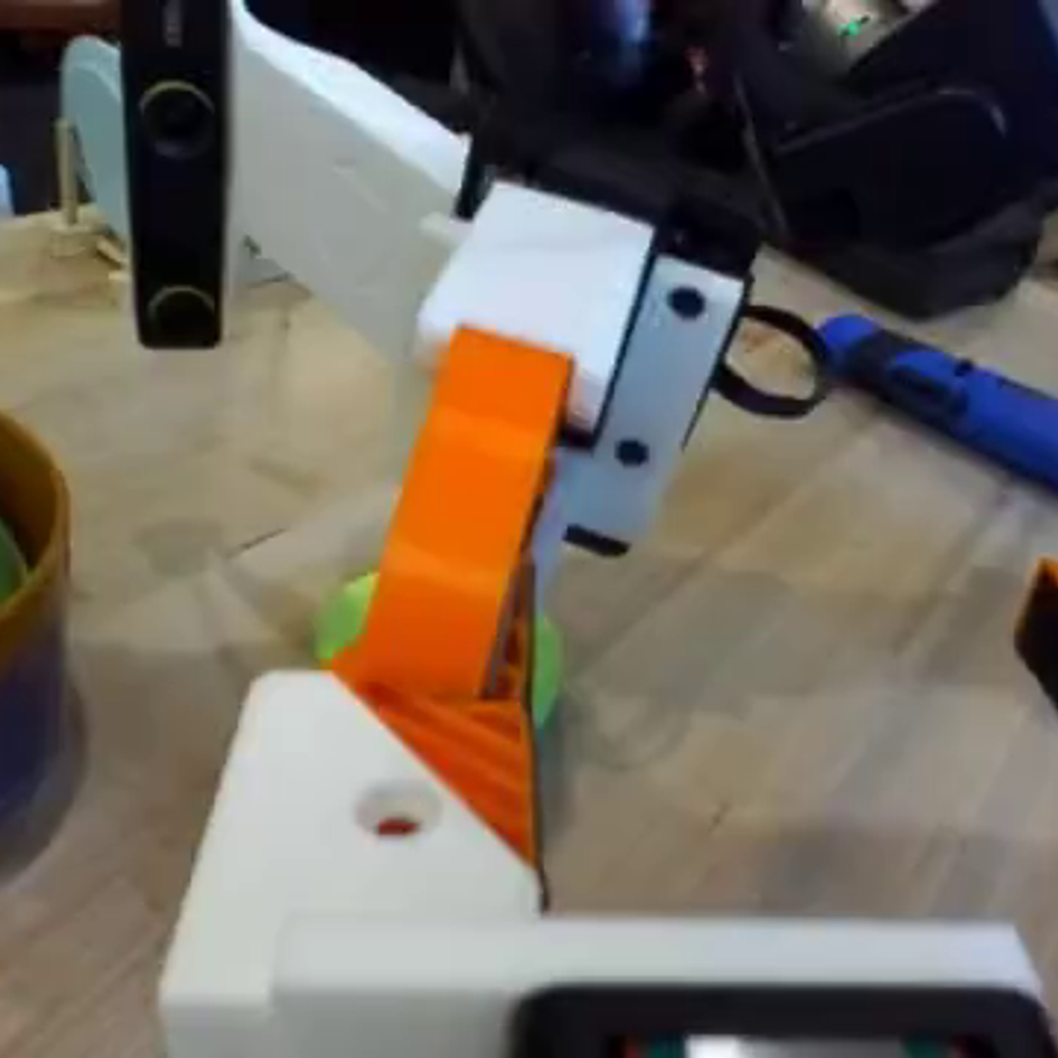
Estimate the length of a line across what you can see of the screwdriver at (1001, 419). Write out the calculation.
Physical size ≈ 4.4 cm
Opposite edges: (985, 454), (1019, 382)
Apparent size = sqrt((1019 - 985)^2 + (454 - 382)^2) = 80 px
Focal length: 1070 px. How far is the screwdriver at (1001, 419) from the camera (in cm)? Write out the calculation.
Distance = focal length * physical size / apparent size = 1070 * 4.4 / 80 = 58.9 cm
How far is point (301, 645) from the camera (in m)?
0.395
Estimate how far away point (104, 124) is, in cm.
53.9
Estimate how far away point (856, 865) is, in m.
0.364
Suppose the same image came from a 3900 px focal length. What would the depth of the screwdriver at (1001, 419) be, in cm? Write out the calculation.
Distance = focal length * physical size / apparent size = 3900 * 4.4 / 80 = 214.5 cm
